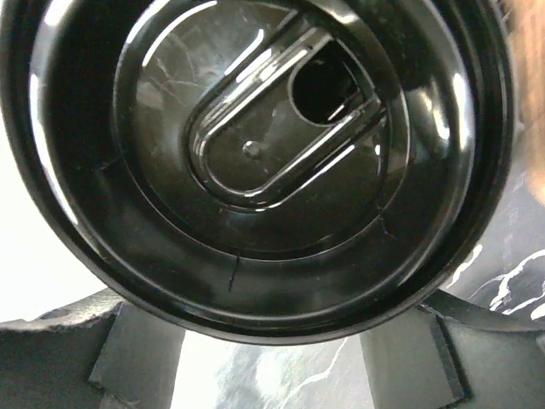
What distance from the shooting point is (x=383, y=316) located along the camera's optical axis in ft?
0.251

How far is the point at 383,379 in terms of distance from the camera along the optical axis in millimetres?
101

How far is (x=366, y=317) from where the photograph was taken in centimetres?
7.8

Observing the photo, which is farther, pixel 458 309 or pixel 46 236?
pixel 46 236

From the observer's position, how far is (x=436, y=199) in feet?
0.244

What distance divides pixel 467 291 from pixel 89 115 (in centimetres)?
16.4

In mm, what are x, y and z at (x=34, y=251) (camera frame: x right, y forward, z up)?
(-115, 165, -23)

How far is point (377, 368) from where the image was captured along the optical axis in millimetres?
106

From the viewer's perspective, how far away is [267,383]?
0.181 metres

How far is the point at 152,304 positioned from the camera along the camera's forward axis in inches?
3.07

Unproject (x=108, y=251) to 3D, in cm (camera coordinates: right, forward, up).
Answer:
(-3.6, 7.6, -1.1)

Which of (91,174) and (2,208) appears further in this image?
(2,208)

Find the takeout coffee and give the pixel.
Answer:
(254, 160)

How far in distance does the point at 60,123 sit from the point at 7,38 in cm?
1.7

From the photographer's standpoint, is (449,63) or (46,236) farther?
(46,236)

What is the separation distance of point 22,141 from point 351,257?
77 mm

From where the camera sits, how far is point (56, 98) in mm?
72

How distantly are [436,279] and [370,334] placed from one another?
0.159ft
